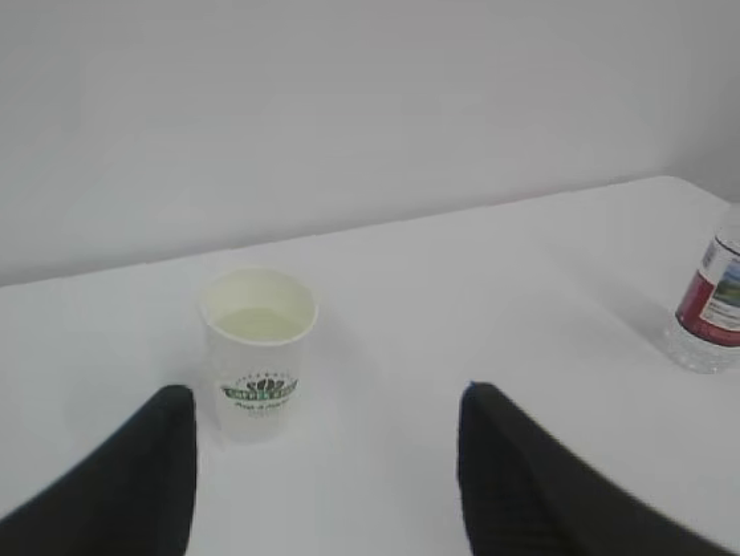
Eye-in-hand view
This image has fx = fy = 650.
the cup real-world length: 12.8cm
spatial distance the bottle at pixel 703,332 to the cup at pixel 257,312: 40.5cm
